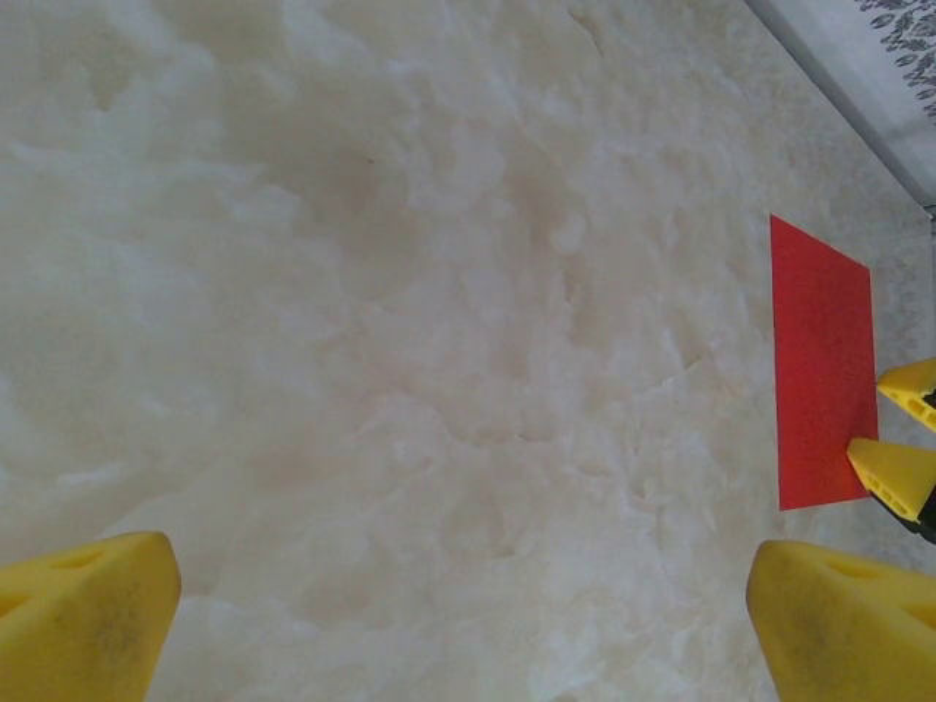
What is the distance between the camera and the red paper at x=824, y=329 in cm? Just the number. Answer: 42.6
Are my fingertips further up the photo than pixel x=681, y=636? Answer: yes
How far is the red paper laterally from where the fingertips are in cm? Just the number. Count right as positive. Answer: +27.0
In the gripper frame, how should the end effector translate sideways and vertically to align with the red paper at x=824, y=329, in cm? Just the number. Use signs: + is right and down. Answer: +27.0, +9.8
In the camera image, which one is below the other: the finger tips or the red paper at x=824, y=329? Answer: the finger tips
